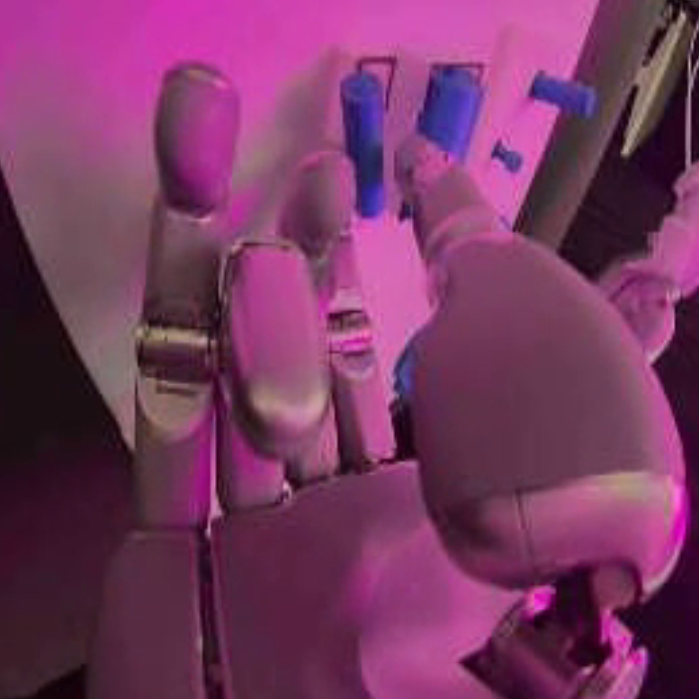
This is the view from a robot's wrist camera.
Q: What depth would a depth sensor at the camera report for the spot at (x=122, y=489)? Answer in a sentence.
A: It's about 0.188 meters away.
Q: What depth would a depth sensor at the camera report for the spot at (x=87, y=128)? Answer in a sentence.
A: It's about 0.080 meters away.
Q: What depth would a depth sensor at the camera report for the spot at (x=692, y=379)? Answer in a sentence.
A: It's about 1.067 meters away.
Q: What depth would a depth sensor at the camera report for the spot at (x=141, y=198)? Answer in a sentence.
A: It's about 0.103 meters away.
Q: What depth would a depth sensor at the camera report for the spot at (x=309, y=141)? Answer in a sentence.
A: It's about 0.131 meters away.
